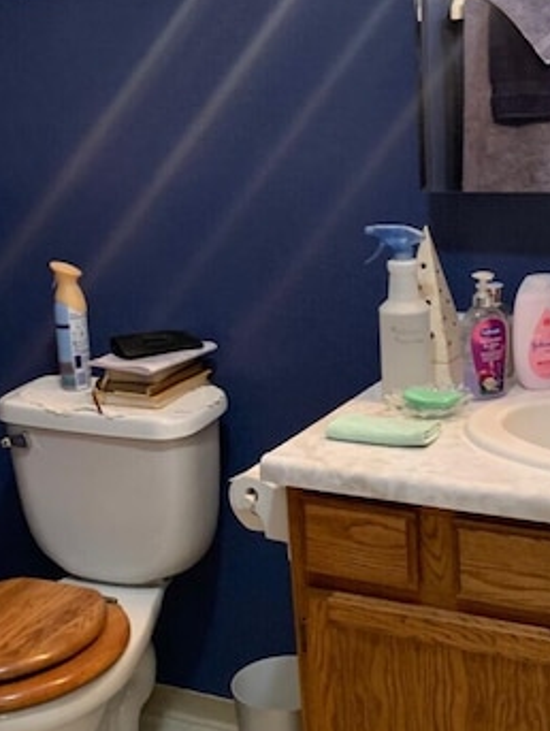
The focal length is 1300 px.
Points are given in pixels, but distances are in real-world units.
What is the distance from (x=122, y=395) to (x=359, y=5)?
0.81m

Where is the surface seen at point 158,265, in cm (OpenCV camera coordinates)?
(-23, -20, 252)

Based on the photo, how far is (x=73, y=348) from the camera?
2.47 meters

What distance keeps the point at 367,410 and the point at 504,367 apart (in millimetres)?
231

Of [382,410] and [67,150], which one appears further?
[67,150]

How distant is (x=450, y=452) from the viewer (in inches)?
72.5

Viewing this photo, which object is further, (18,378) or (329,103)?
(18,378)

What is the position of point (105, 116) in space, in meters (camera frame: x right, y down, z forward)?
(-0.33, -0.48, 2.49)

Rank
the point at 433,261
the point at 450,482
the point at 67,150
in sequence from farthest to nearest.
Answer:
the point at 67,150 → the point at 433,261 → the point at 450,482

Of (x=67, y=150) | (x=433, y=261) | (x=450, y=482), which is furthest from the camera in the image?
(x=67, y=150)

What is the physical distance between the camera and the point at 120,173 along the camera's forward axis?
250cm

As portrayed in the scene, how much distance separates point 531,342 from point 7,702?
3.24ft

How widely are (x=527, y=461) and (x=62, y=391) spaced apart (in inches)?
40.3

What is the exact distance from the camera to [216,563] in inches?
102

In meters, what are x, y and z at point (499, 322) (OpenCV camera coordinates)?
(0.35, -0.07, 2.04)

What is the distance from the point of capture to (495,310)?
2.05 m

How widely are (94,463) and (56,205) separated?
55 centimetres

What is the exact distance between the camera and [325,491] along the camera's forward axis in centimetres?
183

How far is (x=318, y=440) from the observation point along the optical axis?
1919 mm

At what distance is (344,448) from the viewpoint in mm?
1878

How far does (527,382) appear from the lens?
2088mm

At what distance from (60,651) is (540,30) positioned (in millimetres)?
1233
